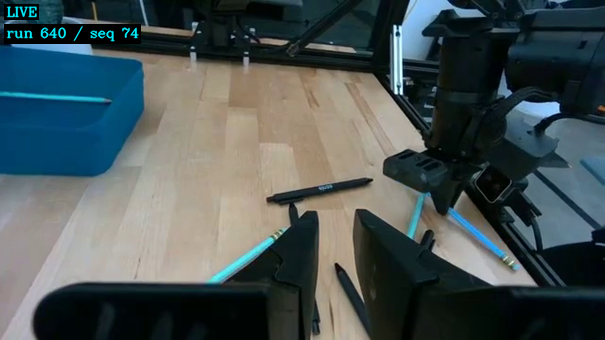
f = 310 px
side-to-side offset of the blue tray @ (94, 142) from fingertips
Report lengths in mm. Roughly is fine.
Left 228 mm.
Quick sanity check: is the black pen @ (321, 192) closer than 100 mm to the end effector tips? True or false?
False.
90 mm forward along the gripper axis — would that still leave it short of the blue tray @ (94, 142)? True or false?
True.
